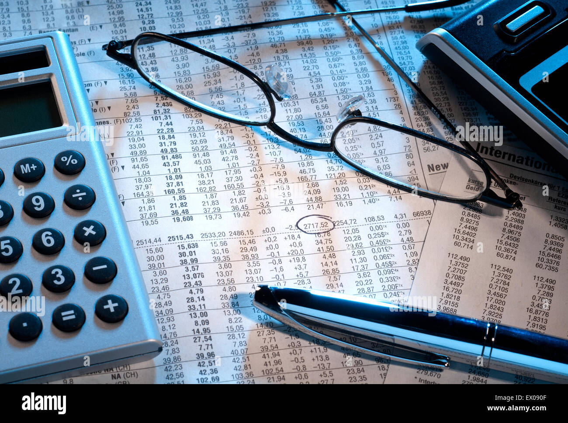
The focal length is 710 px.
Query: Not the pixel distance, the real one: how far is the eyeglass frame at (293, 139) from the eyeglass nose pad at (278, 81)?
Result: 17 millimeters.
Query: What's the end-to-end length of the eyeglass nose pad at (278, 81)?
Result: 11 millimeters.
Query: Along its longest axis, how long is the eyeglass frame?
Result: 126 millimeters.
